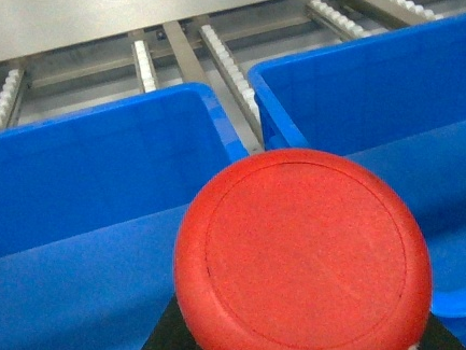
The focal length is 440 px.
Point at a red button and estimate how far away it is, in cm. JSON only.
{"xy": [304, 276], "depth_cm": 6.0}
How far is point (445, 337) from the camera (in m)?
0.068
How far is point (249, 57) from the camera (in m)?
1.107
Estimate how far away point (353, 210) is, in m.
0.065
